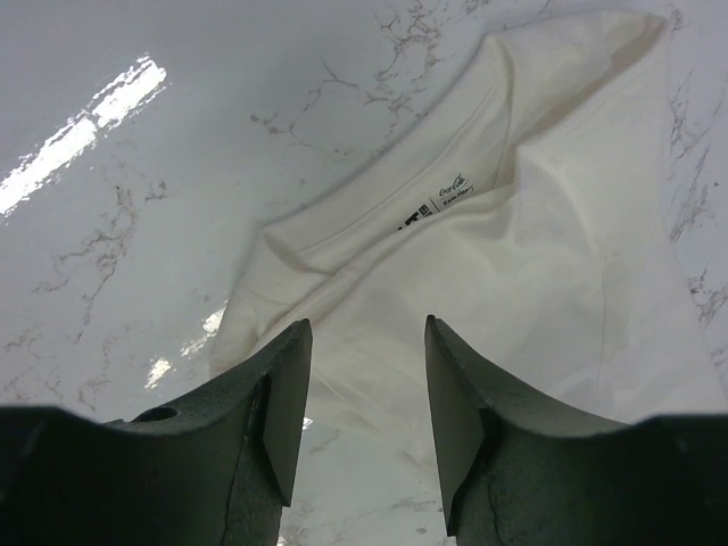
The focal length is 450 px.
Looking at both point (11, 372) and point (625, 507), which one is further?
point (11, 372)

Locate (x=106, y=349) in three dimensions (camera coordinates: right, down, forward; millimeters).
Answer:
(-133, 38, 222)

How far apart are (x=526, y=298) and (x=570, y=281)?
1.25 inches

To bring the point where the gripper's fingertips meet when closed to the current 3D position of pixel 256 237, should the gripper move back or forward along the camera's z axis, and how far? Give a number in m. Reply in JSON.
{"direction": "forward", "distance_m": 0.075}

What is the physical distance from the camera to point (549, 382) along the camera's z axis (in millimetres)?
339

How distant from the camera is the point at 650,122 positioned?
0.239m

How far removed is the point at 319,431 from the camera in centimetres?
28.9

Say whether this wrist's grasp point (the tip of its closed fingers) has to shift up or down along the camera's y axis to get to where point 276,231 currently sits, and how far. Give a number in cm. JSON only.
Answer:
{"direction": "up", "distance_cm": 4.0}

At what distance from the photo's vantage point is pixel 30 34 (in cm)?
16.5

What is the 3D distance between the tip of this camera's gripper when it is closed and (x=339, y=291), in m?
0.097

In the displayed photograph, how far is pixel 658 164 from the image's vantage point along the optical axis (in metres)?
0.260

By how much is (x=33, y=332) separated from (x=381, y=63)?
0.682ft

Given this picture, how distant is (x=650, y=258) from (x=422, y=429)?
200 mm

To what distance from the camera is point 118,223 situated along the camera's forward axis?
0.660 ft

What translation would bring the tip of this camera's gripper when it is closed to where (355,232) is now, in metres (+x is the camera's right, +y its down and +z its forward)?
(-0.006, -0.041, 0.088)

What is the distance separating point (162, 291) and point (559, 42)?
0.242 m

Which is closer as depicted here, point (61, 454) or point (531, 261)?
point (61, 454)

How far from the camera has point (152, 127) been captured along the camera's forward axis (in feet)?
0.625

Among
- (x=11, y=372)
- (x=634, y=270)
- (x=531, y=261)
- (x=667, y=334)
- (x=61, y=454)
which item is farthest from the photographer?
(x=667, y=334)

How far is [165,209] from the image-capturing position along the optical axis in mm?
205

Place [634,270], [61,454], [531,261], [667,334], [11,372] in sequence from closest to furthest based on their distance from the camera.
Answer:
1. [61,454]
2. [11,372]
3. [531,261]
4. [634,270]
5. [667,334]

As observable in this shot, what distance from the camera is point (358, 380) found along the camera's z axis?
26.4cm

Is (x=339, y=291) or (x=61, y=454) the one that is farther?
(x=339, y=291)

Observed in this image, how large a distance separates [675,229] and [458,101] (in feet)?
0.689

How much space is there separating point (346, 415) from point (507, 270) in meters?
0.133

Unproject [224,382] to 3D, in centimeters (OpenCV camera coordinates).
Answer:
(-3.0, 2.2, 9.2)

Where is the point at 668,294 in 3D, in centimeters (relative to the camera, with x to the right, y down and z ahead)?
(23.4, 1.5, 34.7)
